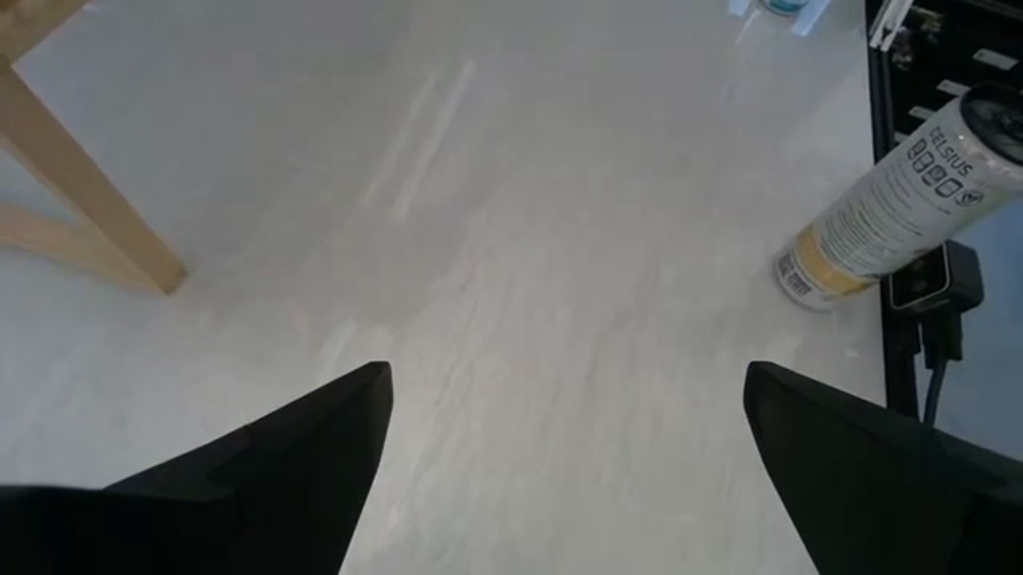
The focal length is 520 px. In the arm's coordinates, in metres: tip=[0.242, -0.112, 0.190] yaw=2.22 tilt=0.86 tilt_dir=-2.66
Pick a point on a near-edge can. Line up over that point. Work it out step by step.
Near-edge can: at (947, 178)
Spot straight below the gripper: (465, 498)
Offset right in the image ~ 0.217 m
Offset up in the image ~ 0.135 m
Image right, in the arm's axes = (cos(yaw), sin(yaw)) = (cos(2.22), sin(2.22)) = (-0.605, 0.797)
Image up, in the arm's axes = (-sin(yaw), cos(yaw)) = (-0.797, -0.605)
Move = offset right * image right + offset up * image up = 0.217 * (-0.605, 0.797) + 0.135 * (-0.797, -0.605) = (-0.239, 0.091) m
New position = tip + move = (0.242, -0.112) + (-0.239, 0.091) = (0.003, -0.021) m
Length of the move = sqrt((-0.239)**2 + 0.091**2) = 0.256 m
Lined up before moving (within 0.02 m)? 0.256 >= 0.02, so no
